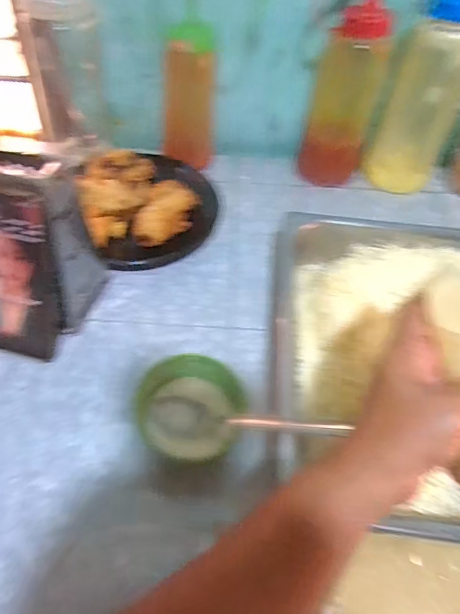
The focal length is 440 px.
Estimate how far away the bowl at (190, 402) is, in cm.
37.7
